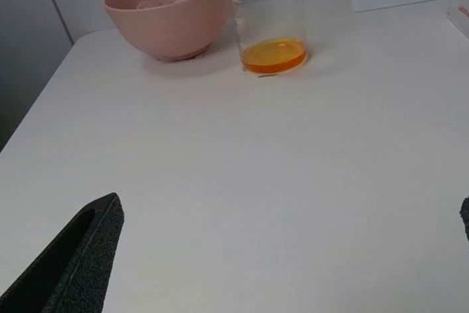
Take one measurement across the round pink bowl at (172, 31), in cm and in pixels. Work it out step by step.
Real size ≈ 12.4 cm
Opposite edges: (113, 21), (225, 21)
Size in pixels = 225 - 113 = 112 px
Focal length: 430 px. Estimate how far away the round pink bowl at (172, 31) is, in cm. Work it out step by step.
Distance from the camera = focal length × real size / size in pixels = 430 × 12.4 / 112 = 47.6 cm
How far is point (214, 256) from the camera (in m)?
0.286
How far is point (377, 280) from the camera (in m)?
0.253
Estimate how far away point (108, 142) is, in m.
0.404
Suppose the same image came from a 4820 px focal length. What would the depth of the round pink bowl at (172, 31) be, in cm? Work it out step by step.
Distance from the camera = focal length × real size / size in pixels = 4820 × 12.4 / 112 = 533.6 cm
